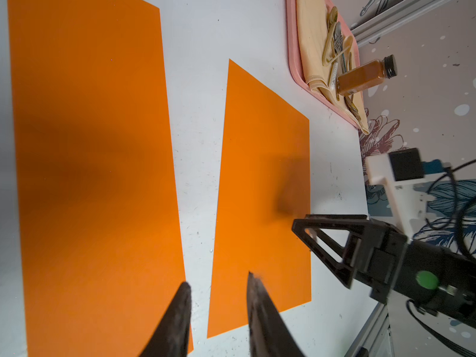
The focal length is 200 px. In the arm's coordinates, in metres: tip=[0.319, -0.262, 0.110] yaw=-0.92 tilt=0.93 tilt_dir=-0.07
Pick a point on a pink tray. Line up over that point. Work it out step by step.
Pink tray: pixel (295, 62)
Going straight down, the gripper lands at: (144, 256)
Offset right in the picture ≈ 0.242 m
Offset up in the picture ≈ 0.277 m
Picture right, in the arm's axes = (cos(yaw), sin(yaw)) = (cos(-0.92), sin(-0.92)) = (0.606, -0.796)
Picture up, in the arm's axes = (-sin(yaw), cos(yaw)) = (0.796, 0.606)
Move = offset right · picture right + offset up · picture up = 0.242 · (0.606, -0.796) + 0.277 · (0.796, 0.606) = (0.367, -0.025) m
Target = tip + move = (0.319, -0.262) + (0.367, -0.025) = (0.686, -0.287) m
Length of the move = √(0.367² + (-0.025)²) = 0.368 m
Lined up before moving (within 0.02 m)? 0.368 ≥ 0.02, so no
